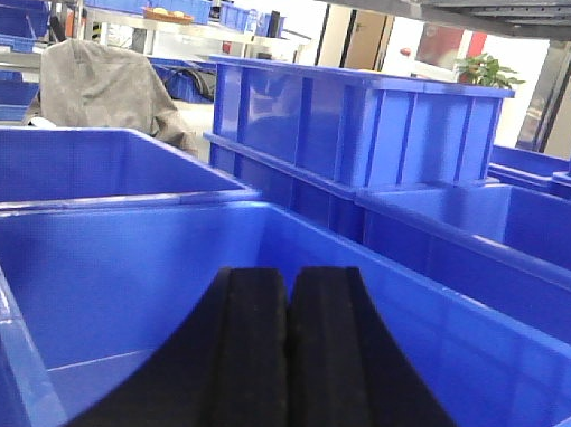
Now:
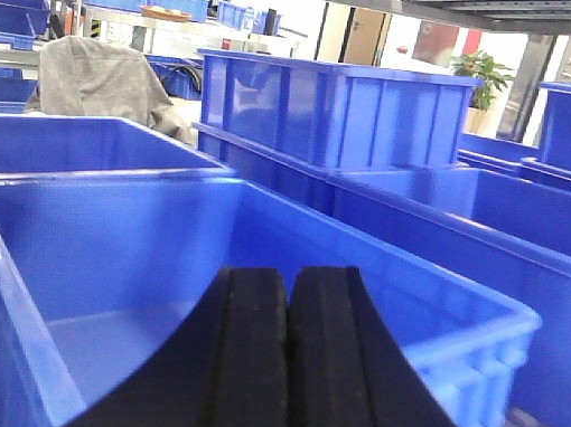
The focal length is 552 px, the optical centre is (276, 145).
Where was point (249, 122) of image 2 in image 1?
[265, 134]
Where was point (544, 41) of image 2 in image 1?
[567, 48]
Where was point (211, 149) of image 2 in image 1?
[224, 162]
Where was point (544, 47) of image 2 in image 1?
[567, 53]
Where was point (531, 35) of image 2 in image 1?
[553, 41]
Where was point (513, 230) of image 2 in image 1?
[550, 253]
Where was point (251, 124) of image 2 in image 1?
[268, 136]
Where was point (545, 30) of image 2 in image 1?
[569, 36]
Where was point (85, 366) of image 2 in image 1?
hidden
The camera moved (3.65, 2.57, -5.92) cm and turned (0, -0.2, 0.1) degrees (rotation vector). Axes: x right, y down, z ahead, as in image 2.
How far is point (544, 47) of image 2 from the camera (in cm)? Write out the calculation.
Same point in image 1: (567, 53)
Lens distortion: small
Without the rotation = (567, 53) rotated by (0, 0.2, -0.1) degrees = (569, 52)
Parallax in x = 569 - 544 = 25 px
Pixels from centre = 569 - 276 = 293 px
Depth = (focal length · move right - pixels from centre · move ahead) / parallax = (552 · 3.65 - 293 · (-5.92)) / 25 = (2014.8 - (-1734.56)) / 25 = 3749.36 / 25 = 150.0 cm
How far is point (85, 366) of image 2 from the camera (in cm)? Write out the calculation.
Same point in image 1: hidden, so can't triangulate
Estimated depth ≈ 55.9 cm
